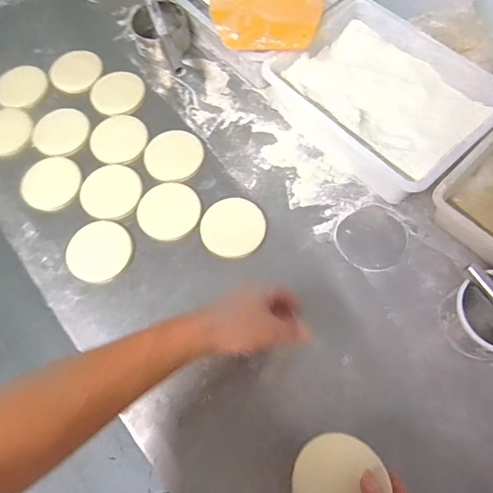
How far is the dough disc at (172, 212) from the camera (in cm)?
69.9
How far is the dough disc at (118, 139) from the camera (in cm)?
76.7
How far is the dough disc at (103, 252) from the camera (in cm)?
67.2
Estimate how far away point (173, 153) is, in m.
0.744
